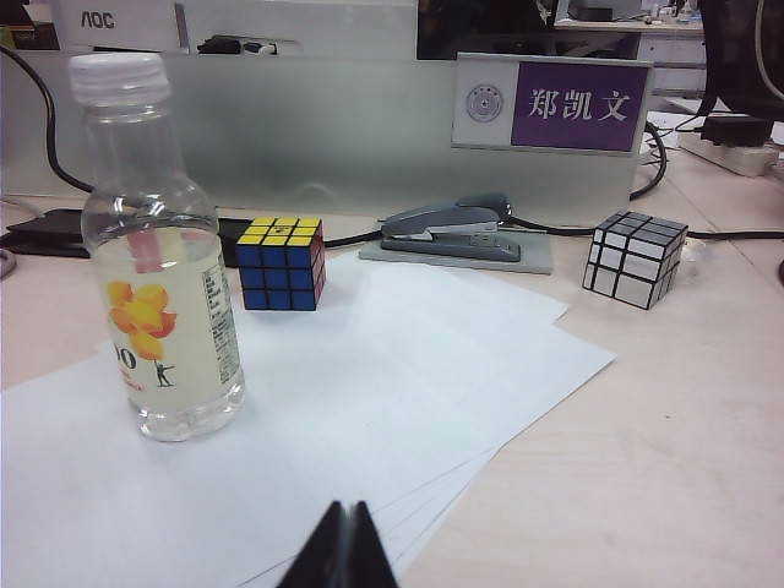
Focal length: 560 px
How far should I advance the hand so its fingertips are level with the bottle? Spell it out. seven inches
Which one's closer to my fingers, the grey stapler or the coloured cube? the coloured cube
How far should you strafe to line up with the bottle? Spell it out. left: four inches
